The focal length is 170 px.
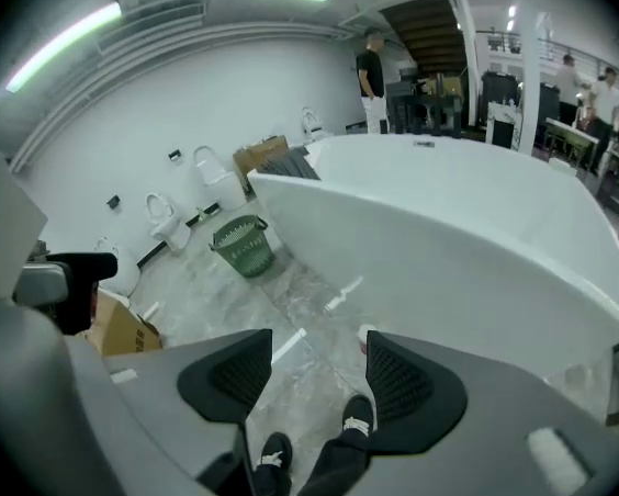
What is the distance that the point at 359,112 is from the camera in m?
3.31

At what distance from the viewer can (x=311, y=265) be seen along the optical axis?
900mm

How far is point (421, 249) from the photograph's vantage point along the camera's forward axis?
260 mm

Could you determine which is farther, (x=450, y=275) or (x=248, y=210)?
(x=248, y=210)

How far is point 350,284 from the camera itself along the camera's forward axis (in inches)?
24.75

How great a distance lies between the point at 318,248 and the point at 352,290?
8.71 inches

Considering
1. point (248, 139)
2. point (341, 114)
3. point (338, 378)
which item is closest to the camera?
point (338, 378)

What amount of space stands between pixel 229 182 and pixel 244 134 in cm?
97.7

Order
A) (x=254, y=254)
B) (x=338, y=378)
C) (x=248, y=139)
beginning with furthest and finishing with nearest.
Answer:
1. (x=248, y=139)
2. (x=254, y=254)
3. (x=338, y=378)

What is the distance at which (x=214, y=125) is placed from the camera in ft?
6.41

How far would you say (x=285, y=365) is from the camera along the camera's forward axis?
0.61 meters

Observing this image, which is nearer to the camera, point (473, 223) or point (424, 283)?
point (473, 223)

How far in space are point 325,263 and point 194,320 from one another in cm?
95.3

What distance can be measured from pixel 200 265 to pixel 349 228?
4.971 ft

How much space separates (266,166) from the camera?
2.978 ft

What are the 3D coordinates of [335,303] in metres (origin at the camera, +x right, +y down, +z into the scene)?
(0.122, 0.265, 0.758)

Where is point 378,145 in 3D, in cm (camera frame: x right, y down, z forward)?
(37.6, -57.9, 79.7)

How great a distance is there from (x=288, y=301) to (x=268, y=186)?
1.884ft

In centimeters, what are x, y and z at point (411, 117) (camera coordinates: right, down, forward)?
(162.7, -216.0, 202.2)

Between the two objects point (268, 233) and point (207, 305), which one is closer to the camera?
point (207, 305)

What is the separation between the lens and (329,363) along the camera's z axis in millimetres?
568

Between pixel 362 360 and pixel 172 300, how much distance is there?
1.50 metres

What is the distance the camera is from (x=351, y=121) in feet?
10.81
